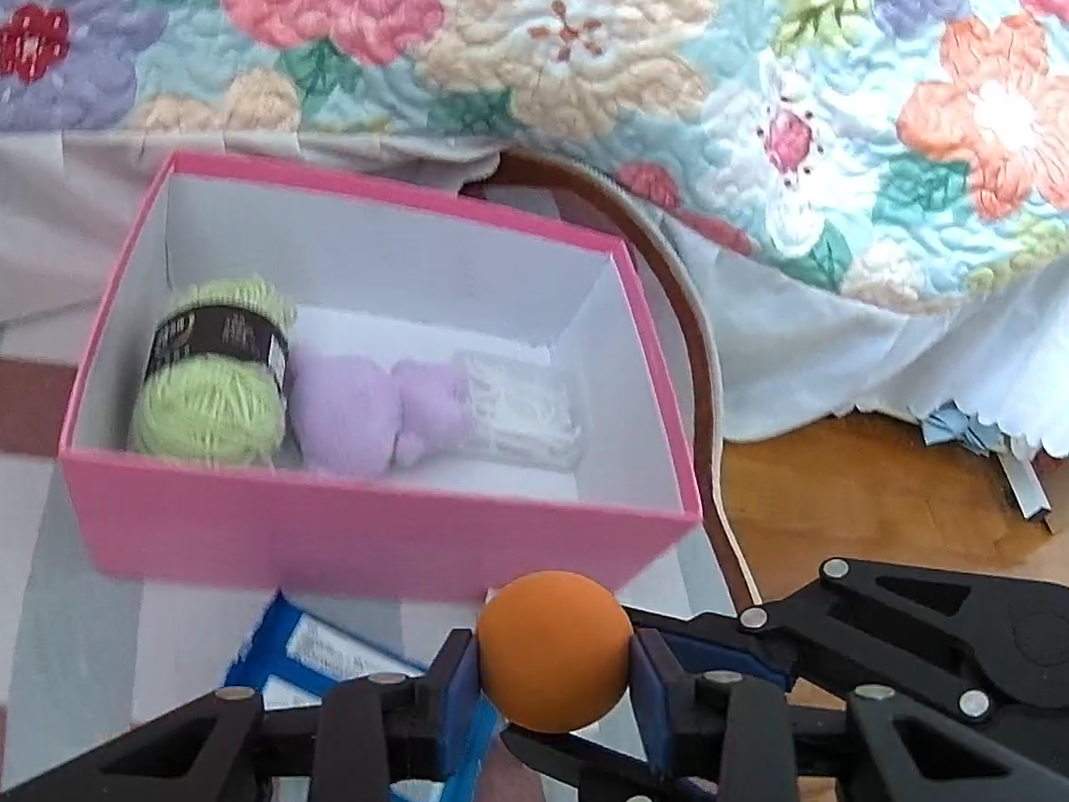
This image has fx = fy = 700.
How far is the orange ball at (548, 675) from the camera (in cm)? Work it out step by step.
Physical size ≈ 3.7 cm
Endpoints: (542, 733), (560, 571)
Size in the image = √((560 - 542)² + (733 - 571)²) = 163 px
Distance = focal length · physical size / size in the image = 700 · 3.7 / 163 = 15.9 cm
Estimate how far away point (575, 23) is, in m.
0.303
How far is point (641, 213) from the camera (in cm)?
42.3
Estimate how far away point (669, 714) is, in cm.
10.6
